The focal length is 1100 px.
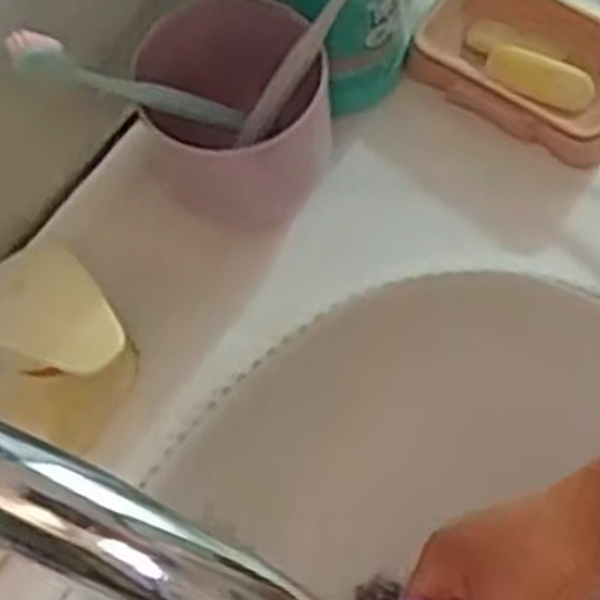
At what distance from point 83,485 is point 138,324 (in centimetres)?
32.3

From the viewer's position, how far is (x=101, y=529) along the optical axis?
227mm

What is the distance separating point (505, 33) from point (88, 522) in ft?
1.410

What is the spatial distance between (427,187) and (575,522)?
0.203 metres

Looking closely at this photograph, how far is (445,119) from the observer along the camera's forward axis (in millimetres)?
583

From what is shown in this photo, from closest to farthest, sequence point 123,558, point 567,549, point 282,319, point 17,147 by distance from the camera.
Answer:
1. point 123,558
2. point 567,549
3. point 17,147
4. point 282,319

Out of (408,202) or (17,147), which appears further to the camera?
(408,202)

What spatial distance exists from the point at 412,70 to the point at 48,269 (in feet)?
0.750

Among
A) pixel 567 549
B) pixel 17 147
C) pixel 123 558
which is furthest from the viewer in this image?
pixel 17 147

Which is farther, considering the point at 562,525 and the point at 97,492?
the point at 562,525

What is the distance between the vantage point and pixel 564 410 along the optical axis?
0.579 metres

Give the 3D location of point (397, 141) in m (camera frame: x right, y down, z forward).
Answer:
(0.052, -0.085, 0.582)

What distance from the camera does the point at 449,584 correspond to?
1.545 ft

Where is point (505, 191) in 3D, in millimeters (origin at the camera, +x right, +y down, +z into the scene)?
(107, -57, 567)

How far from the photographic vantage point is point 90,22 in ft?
1.651

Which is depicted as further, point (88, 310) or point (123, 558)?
point (88, 310)

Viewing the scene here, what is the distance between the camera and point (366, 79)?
55.4 cm

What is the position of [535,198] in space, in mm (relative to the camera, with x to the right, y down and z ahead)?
(122, -52, 562)

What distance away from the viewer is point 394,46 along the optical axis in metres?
0.542

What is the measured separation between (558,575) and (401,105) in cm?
26.1

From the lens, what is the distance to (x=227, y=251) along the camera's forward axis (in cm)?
54.9

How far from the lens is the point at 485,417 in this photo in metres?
0.594

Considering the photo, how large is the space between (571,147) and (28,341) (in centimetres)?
28.9
